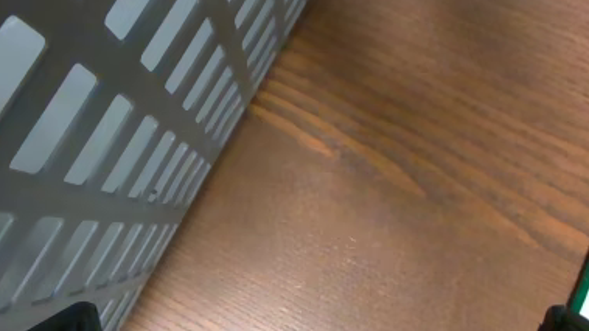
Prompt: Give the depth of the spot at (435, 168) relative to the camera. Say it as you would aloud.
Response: thirty-one centimetres

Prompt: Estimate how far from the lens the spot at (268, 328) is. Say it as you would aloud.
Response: thirty-one centimetres

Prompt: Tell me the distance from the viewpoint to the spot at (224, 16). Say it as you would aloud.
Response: eighteen centimetres

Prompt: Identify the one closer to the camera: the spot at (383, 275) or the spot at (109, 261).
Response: the spot at (109, 261)

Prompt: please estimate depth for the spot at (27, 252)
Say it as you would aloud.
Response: thirteen centimetres

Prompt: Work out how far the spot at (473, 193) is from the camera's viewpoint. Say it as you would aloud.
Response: thirty-one centimetres

